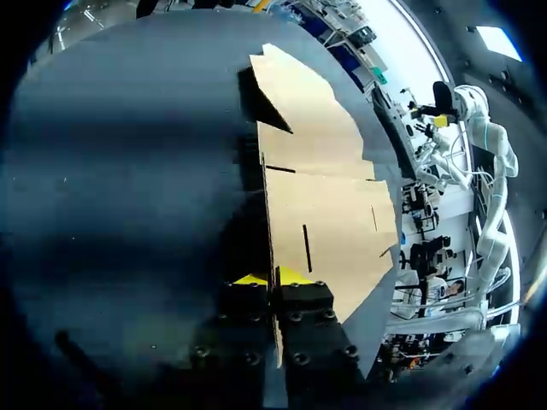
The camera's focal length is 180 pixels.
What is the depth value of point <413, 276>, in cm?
Roughly 177.7 cm from the viewpoint.

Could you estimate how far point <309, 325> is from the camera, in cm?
Around 6.0 cm.

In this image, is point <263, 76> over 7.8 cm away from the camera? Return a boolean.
True

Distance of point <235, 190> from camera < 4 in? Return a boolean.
False

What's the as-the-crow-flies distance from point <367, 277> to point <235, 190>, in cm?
Best guess: 22.3 cm.

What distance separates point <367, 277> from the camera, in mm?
Somewhere near 221 mm.

